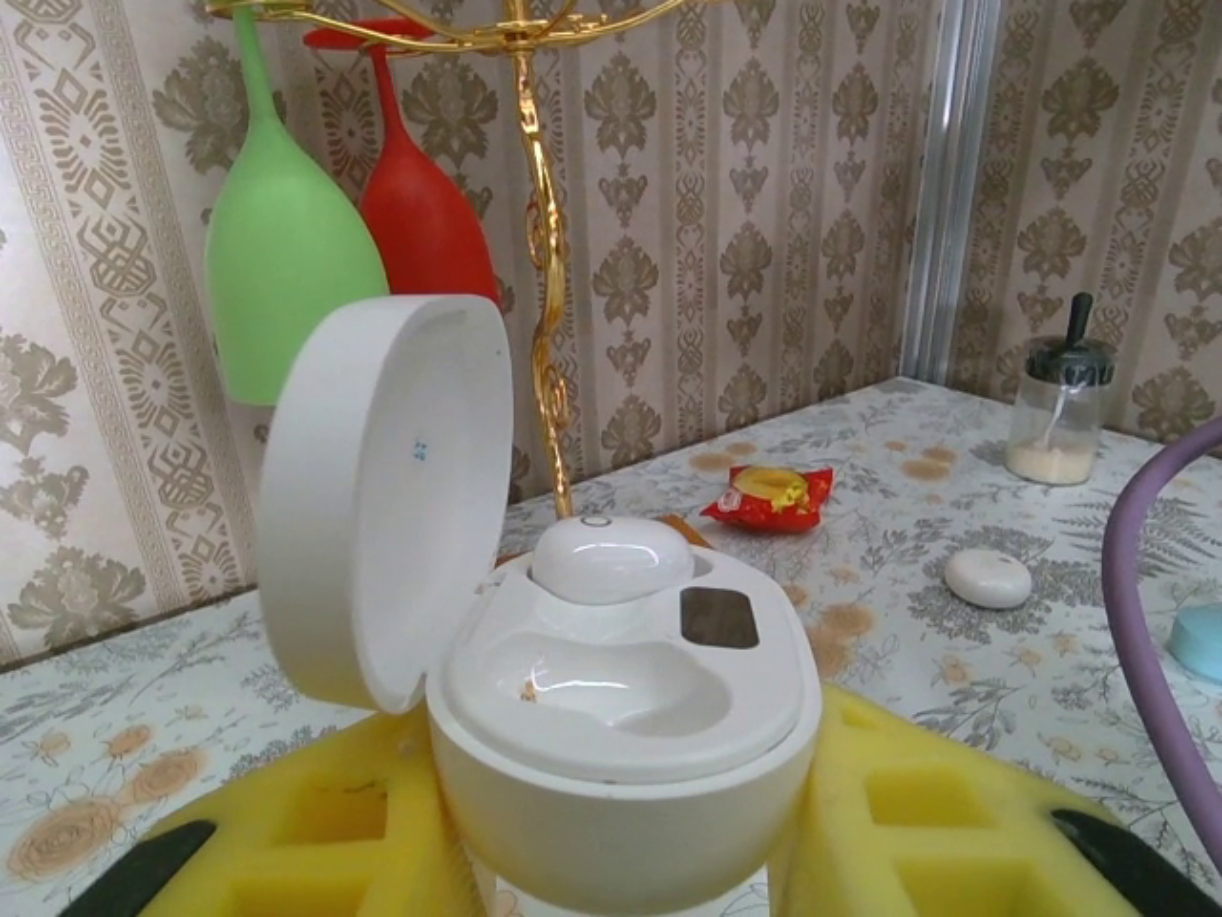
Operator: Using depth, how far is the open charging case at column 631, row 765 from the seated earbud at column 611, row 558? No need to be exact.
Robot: 3cm
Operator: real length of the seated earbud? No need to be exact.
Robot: 2cm
